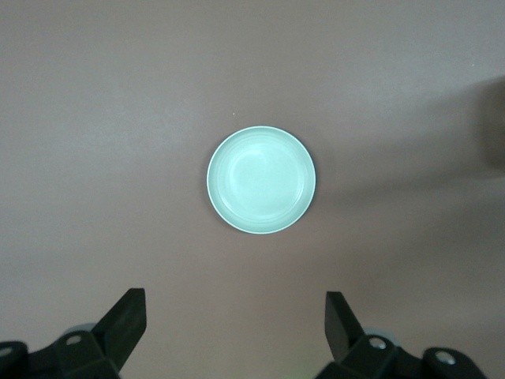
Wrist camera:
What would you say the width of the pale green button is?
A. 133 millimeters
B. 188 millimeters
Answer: B.
